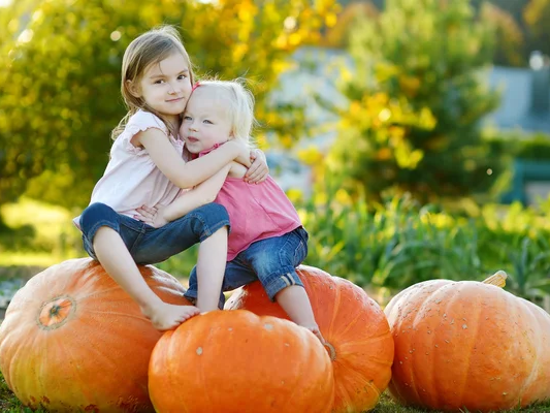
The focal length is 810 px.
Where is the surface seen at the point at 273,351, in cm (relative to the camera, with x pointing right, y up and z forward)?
(0, -44, 246)

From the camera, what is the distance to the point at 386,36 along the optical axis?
36.9 ft

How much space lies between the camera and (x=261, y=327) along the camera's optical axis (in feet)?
8.27

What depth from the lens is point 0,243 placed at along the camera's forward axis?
1006 cm

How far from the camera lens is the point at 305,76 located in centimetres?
1808

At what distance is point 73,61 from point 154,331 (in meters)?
5.76

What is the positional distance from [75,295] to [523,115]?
35.7 meters

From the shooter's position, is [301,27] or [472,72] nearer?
[301,27]

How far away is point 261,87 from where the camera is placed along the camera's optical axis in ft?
25.3

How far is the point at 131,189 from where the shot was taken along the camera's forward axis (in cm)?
304

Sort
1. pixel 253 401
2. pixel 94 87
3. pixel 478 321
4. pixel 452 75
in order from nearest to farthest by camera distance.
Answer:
1. pixel 253 401
2. pixel 478 321
3. pixel 94 87
4. pixel 452 75

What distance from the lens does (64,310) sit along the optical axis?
2839mm

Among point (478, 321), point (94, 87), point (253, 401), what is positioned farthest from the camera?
point (94, 87)

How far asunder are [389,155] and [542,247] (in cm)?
388

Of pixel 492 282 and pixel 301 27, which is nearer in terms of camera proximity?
pixel 492 282

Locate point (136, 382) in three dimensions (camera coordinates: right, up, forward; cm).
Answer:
(-48, -61, 279)

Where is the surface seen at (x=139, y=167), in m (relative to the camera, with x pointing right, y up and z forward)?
(-0.52, 0.15, 3.10)

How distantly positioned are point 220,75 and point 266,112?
36.8 inches

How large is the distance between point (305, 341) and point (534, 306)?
3.38ft

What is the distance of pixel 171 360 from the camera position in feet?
8.27

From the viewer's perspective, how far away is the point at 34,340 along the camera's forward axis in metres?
2.80

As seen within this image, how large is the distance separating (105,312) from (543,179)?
786 inches

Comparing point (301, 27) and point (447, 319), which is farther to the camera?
point (301, 27)
